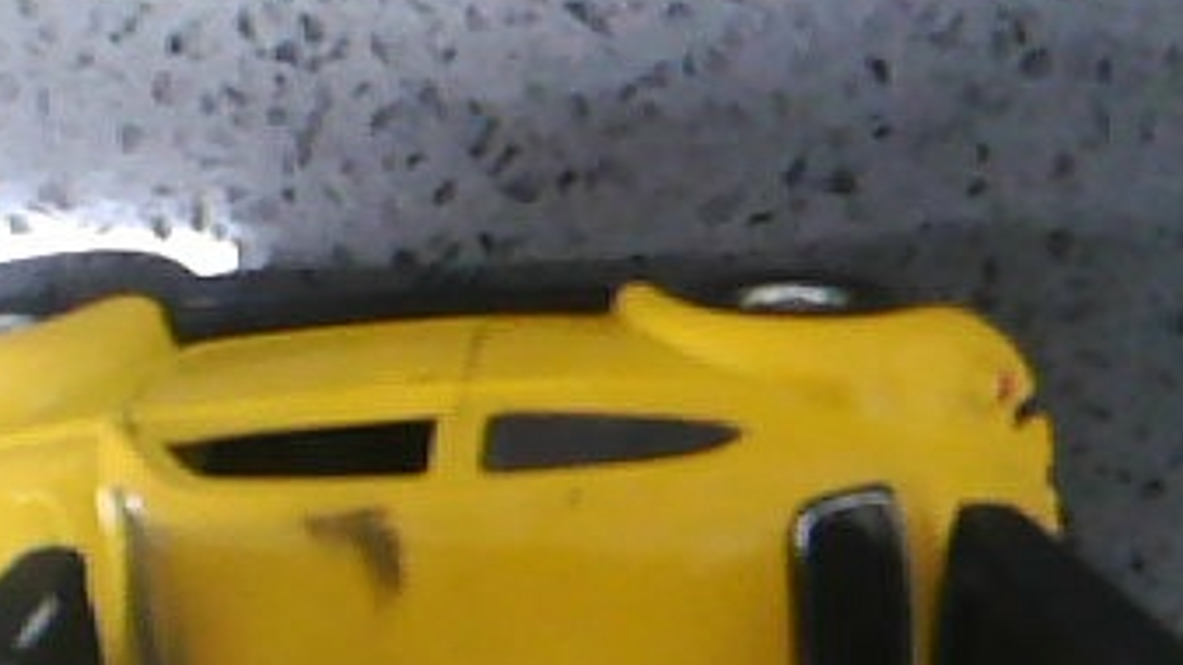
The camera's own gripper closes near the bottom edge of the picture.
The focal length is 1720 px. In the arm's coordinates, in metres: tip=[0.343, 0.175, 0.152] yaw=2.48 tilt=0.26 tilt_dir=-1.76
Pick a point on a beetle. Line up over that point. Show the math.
Beetle: pixel (484, 614)
Going straight down, the gripper lands at: (547, 660)
Gap right in the picture ≈ -0.004 m
Gap up in the picture ≈ 0.003 m
Picture right, in the arm's axes = (cos(yaw), sin(yaw)) = (cos(2.48), sin(2.48)) = (-0.789, 0.614)
Picture up, in the arm's axes = (-sin(yaw), cos(yaw)) = (-0.614, -0.789)
Move = gap right * picture right + gap up * picture up = -0.004 * (-0.789, 0.614) + 0.003 * (-0.614, -0.789) = (0.001, -0.005) m
Target = tip + move = (0.343, 0.175) + (0.001, -0.005) = (0.344, 0.170) m
Length of the move = sqrt(0.001^2 + (-0.005)^2) = 0.005 m
Lined up already (within 0.02 m)? 0.005 < 0.02, so yes
